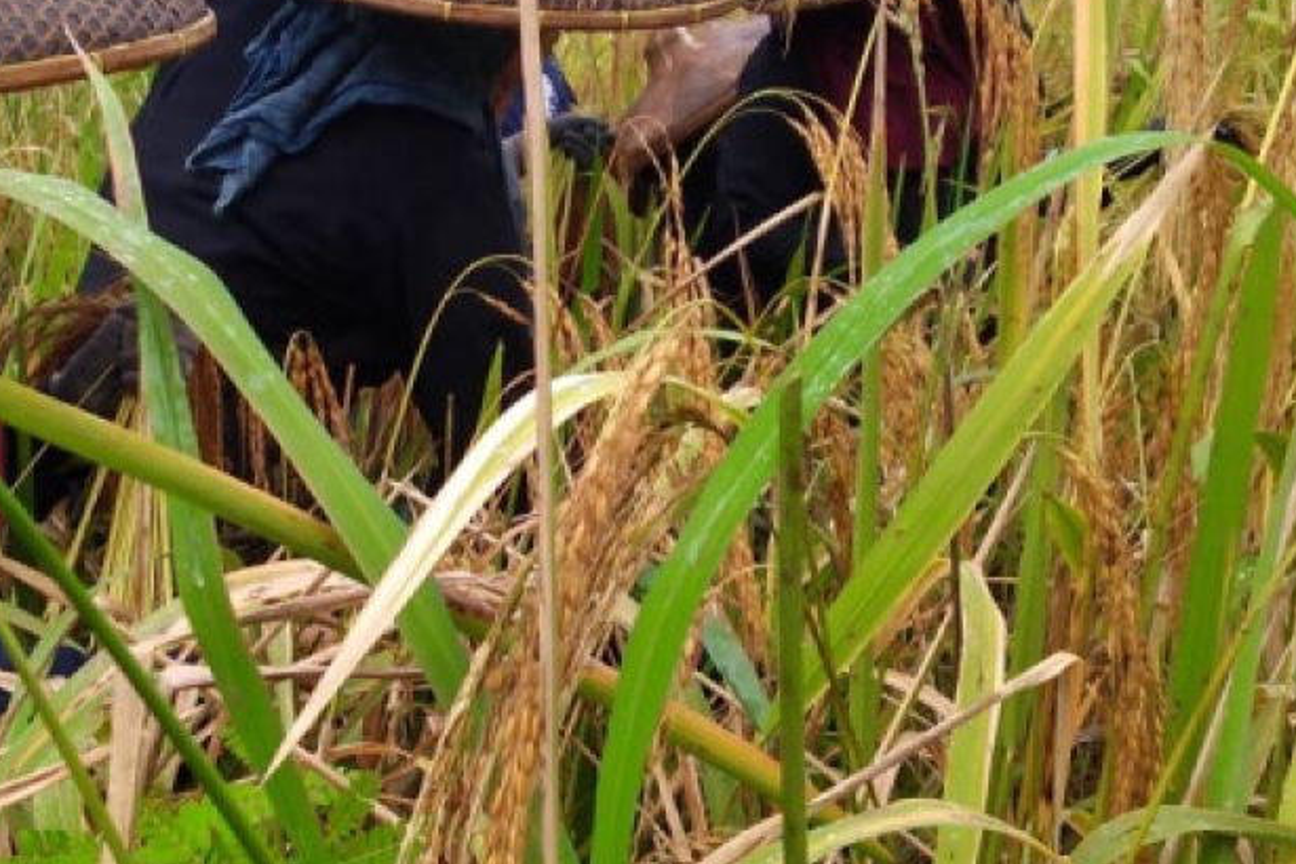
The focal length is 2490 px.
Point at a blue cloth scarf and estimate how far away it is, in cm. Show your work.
Pixel: (336, 83)
Endpoints: (184, 161), (485, 34)
Span in the image = sqrt((485 - 184)^2 + (161 - 34)^2) = 327 px
Actual span ≈ 30.8 cm
Distance = focal length * actual span / span in the image = 2490 * 30.8 / 327 = 234.5 cm
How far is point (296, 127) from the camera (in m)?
2.343
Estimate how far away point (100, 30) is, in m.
1.735
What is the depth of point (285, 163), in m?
2.336
